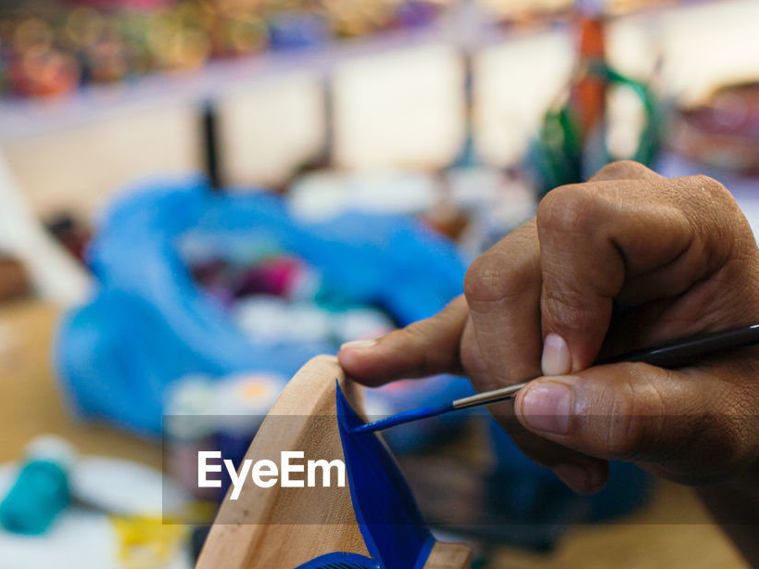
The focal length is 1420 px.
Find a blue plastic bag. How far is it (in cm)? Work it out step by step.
Position in the image: (198, 326)
Endpoints: (63, 326), (461, 259)
Span in the image = √((461 − 63)² + (326 − 259)²) = 404 px
Physical span ≈ 26.8 cm
Distance = focal length × physical span / span in the image = 1420 × 26.8 / 404 = 94.2 cm
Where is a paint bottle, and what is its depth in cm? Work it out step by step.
Position in the image: (39, 487)
Endpoints: (15, 534), (61, 438)
Span in the image = √((61 − 15)² + (534 − 438)²) = 106 px
Physical span ≈ 6.1 cm
Distance = focal length × physical span / span in the image = 1420 × 6.1 / 106 = 81.7 cm
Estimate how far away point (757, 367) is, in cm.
49.6
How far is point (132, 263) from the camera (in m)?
0.925
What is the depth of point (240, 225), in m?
1.039
